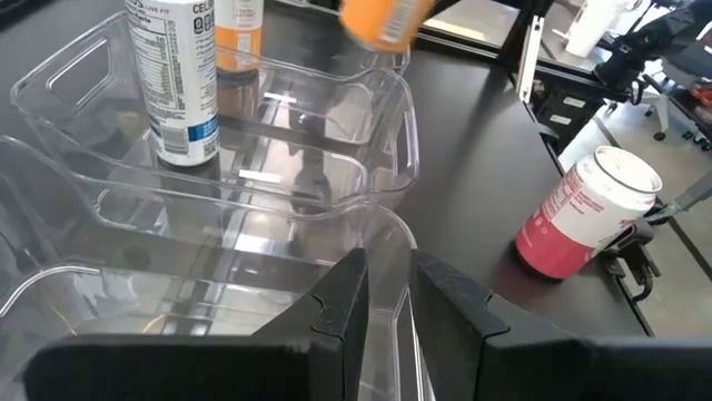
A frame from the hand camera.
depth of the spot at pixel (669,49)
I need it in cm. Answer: 65.4 cm
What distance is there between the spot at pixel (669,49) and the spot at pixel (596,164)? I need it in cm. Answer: 58.7 cm
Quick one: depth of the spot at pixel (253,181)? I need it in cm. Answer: 33.2 cm
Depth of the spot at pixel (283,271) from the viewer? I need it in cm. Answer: 27.6 cm
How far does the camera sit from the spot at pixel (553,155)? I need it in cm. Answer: 50.4 cm
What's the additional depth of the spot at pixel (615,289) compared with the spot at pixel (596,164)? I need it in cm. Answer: 7.4 cm
